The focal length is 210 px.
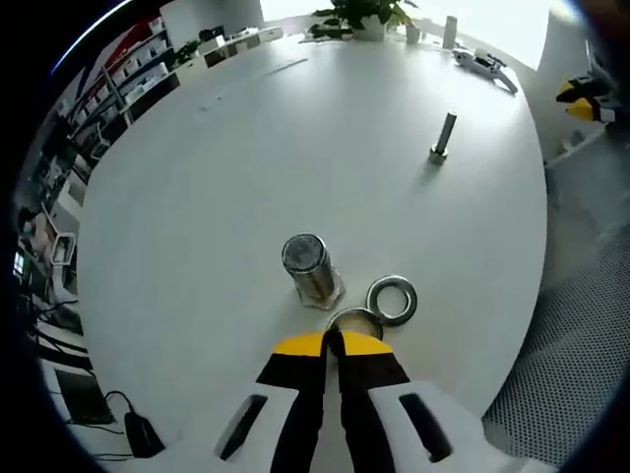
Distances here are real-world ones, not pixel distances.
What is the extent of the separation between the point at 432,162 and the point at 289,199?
0.151 metres

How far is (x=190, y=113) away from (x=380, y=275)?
49.0 cm

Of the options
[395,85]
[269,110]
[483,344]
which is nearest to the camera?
[483,344]

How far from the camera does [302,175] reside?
19.1 centimetres

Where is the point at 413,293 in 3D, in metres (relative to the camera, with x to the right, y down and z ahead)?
(0.060, 0.037, 0.136)

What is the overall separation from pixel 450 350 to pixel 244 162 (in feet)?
0.869

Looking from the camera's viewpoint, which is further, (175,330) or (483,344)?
(175,330)

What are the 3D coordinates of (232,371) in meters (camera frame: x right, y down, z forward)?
(-0.072, 0.097, 0.121)

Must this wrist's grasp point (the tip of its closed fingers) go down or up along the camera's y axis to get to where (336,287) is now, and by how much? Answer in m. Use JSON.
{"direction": "up", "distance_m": 0.019}

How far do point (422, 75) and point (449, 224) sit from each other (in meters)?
0.394

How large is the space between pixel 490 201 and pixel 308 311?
0.667 ft

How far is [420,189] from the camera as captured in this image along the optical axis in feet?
0.574

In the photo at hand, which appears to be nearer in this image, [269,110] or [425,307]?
[425,307]

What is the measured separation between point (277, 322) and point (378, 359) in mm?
81

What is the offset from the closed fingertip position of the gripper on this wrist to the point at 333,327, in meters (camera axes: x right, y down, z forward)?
(0.005, 0.006, 0.005)

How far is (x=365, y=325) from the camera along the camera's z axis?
13.2 cm

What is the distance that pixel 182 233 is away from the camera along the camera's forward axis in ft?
0.578

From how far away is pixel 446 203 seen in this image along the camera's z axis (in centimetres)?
16.7

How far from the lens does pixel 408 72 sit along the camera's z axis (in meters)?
0.318

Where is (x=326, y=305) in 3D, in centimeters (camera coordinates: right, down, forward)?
(-0.2, 4.3, 13.5)

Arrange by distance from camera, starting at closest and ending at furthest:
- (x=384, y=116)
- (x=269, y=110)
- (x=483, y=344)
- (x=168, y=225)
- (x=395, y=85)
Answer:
1. (x=483, y=344)
2. (x=168, y=225)
3. (x=384, y=116)
4. (x=269, y=110)
5. (x=395, y=85)

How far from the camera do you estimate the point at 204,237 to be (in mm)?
171

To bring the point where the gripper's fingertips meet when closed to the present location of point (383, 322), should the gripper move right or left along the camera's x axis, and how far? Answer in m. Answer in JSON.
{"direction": "right", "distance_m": 0.039}

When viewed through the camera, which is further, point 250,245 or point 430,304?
point 250,245

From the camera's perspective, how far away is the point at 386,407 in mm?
52

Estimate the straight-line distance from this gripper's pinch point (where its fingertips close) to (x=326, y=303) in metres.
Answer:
0.013

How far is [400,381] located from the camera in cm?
6.5
